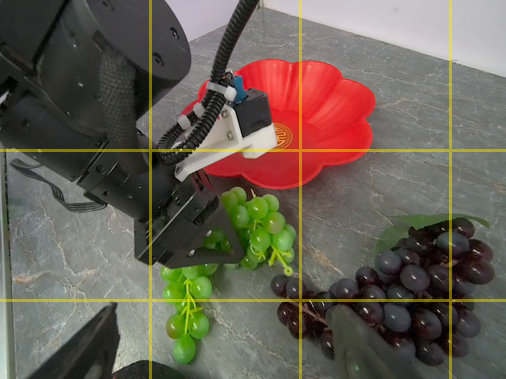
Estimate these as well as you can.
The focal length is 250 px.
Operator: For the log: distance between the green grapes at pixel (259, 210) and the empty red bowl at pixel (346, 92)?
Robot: 225 millimeters
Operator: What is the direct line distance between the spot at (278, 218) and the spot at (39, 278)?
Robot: 284 millimeters
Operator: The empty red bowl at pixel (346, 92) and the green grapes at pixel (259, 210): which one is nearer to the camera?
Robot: the green grapes
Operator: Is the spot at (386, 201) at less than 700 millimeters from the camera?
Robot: yes
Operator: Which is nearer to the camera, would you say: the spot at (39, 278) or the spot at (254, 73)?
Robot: the spot at (39, 278)
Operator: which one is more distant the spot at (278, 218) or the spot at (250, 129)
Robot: the spot at (278, 218)
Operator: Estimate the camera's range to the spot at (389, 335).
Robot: 202 millimeters
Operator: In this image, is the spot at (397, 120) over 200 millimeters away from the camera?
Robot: yes
